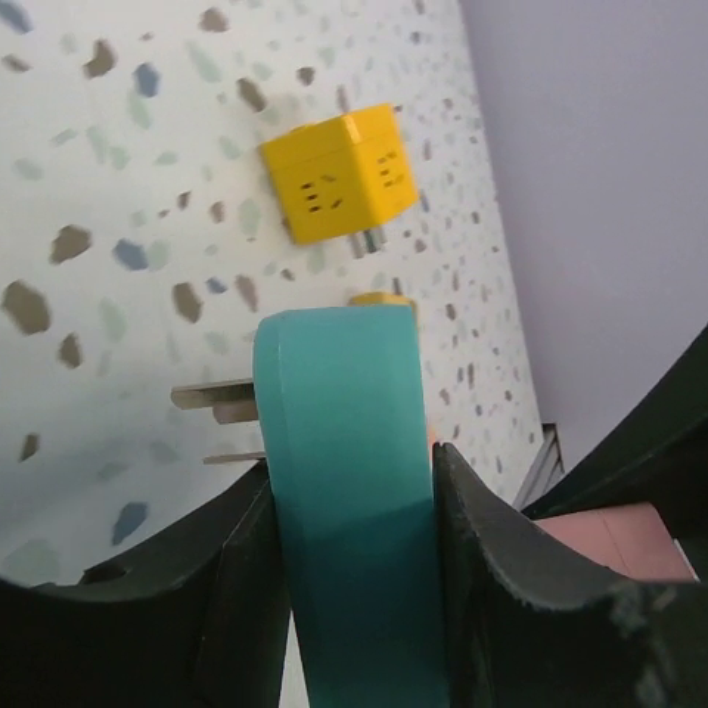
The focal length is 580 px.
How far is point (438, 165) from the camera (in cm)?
53.1
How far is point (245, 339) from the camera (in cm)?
29.0
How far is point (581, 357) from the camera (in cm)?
73.1
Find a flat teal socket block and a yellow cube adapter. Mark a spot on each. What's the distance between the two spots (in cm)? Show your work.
Flat teal socket block: at (351, 503), depth: about 10.9 cm
Yellow cube adapter: at (339, 191), depth: about 30.4 cm
Offset in the image plane: about 11.8 cm
Depth offset = 30.4 - 10.9 = 19.5 cm
Total distance = sqrt(offset in the image plane^2 + depth offset^2) = sqrt(11.8^2 + 19.5^2) = 22.8 cm
